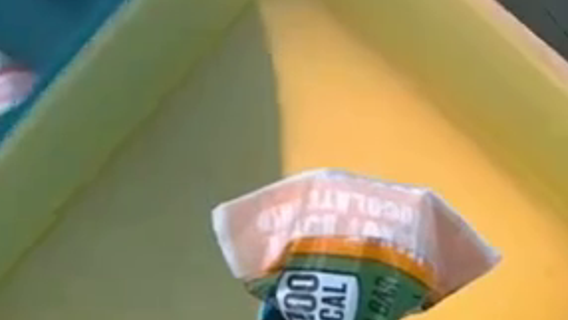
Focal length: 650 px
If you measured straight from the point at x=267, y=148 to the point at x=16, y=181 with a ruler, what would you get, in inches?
roughly 3.8 inches

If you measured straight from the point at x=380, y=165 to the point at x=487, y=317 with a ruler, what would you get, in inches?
roughly 2.8 inches

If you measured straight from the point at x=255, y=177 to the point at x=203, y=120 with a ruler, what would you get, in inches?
roughly 1.2 inches

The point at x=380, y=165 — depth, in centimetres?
roughly 25.6 centimetres

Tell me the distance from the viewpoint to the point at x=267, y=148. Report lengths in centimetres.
roughly 25.7 centimetres

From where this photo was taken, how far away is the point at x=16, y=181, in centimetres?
roughly 20.8 centimetres

